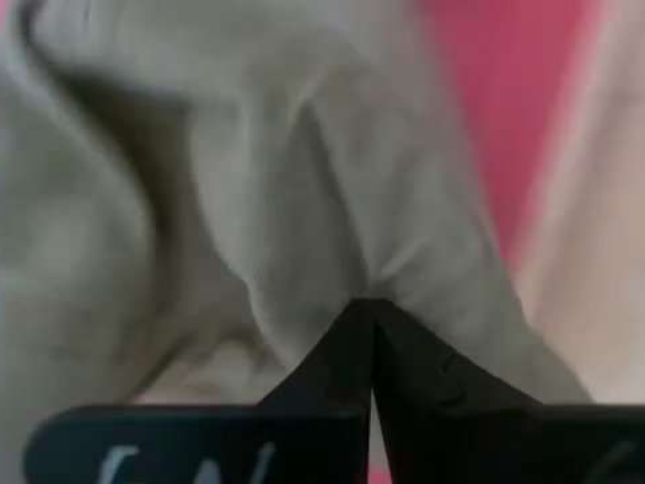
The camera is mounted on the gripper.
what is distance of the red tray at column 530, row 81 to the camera Looks like 0.170 m.
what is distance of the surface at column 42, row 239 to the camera Looks like 0.134 m.
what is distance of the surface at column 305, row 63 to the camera Looks like 0.118 m.
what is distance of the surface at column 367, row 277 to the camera Looks like 0.118 m.
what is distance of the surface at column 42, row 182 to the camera Looks like 0.131 m.
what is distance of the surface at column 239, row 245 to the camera Looks like 0.117 m.
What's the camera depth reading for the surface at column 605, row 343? Estimated at 0.181 m.
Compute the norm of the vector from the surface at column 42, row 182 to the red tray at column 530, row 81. Looks like 0.176 m.
